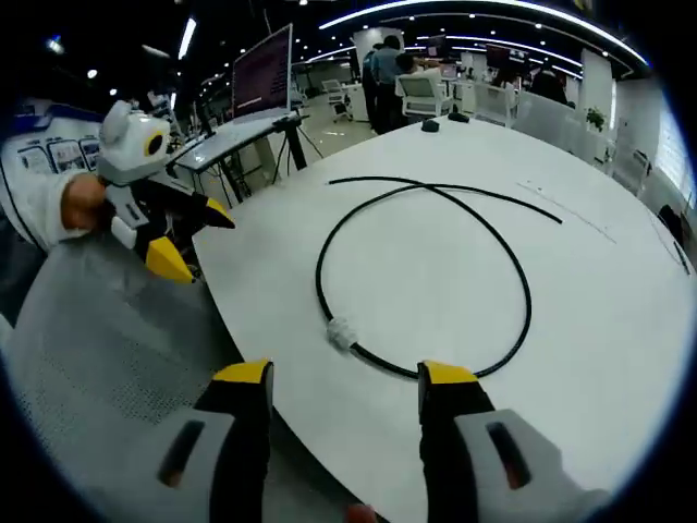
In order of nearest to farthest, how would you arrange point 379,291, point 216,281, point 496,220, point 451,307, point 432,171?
point 451,307 → point 379,291 → point 496,220 → point 216,281 → point 432,171

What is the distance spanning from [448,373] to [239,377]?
0.094m

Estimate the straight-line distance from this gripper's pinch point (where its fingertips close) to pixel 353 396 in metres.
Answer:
0.070

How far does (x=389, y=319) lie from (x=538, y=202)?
322 millimetres

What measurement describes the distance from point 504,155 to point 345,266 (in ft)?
1.462

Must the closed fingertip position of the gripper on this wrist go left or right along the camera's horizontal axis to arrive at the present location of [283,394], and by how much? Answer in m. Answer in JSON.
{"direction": "left", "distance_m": 0.064}

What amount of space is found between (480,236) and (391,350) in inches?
7.13

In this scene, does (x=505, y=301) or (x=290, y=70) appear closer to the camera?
(x=505, y=301)

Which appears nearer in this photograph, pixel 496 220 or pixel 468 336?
pixel 468 336

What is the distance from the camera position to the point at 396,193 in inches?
13.63

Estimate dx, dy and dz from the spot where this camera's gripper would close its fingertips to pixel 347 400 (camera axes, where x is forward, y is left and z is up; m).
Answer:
(0.046, 0.004, -0.055)

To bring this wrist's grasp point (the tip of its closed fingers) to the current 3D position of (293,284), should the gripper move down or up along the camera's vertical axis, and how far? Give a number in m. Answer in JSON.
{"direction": "up", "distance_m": 0.036}

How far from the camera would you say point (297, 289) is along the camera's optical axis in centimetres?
26.2

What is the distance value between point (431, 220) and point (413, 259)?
7.5 centimetres

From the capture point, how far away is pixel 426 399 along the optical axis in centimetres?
7.9

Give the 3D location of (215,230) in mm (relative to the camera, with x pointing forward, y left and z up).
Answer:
(403, 268, 66)

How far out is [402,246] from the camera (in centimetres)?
27.2

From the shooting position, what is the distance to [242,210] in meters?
0.422

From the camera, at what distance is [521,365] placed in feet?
0.488

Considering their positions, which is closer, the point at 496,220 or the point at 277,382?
the point at 277,382

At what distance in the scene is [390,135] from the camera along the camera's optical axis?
1.744 ft

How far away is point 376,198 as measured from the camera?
341 millimetres

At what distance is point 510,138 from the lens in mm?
446

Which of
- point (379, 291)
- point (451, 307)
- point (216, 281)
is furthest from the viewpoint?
point (216, 281)

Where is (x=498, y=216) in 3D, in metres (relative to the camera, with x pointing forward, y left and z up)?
(0.272, -0.213, 0.067)

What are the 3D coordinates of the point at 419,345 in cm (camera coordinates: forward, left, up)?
(19.0, -6.4, -7.5)

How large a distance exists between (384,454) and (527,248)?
0.908 ft
